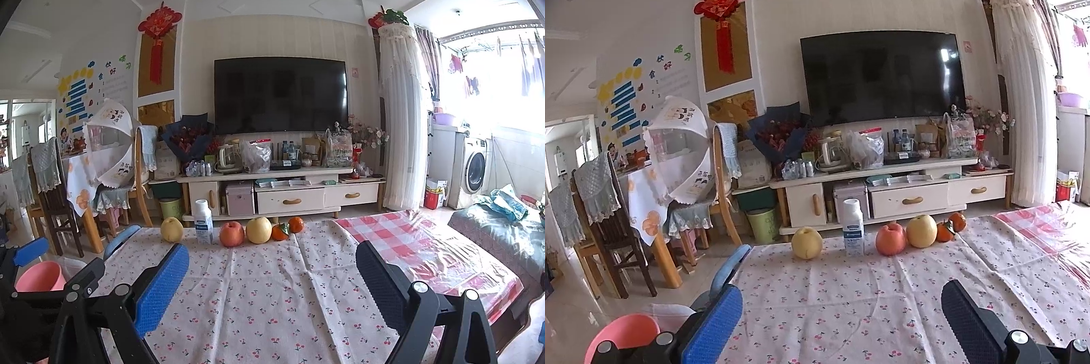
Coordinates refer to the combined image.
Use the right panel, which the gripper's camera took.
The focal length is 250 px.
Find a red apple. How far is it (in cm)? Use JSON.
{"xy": [890, 238], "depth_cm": 56.8}
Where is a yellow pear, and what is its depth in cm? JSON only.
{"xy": [806, 243], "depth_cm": 59.9}
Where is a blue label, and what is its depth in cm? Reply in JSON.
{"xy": [853, 227], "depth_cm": 58.3}
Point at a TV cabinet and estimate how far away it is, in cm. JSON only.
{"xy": [886, 198], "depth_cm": 162.0}
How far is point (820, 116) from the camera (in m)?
1.685
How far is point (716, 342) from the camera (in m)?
0.078
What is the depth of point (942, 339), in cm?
32.8
